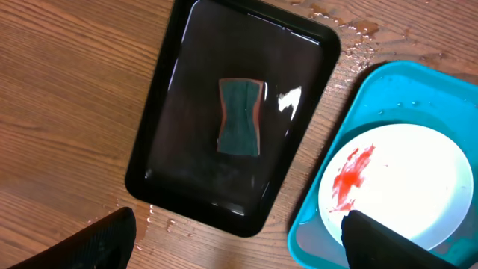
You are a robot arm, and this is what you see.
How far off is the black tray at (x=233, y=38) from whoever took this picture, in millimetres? Somewhere near 296 millimetres.
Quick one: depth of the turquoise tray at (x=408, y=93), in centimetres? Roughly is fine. Depth: 30 centimetres.
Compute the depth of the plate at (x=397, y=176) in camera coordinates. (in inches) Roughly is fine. Roughly 13 inches from the viewpoint.
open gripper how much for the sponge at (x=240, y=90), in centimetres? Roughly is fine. I'd put it at 4 centimetres.
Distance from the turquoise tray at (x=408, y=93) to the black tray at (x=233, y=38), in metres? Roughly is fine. ~0.23 metres
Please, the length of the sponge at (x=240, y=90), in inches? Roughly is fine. Maybe 4 inches.
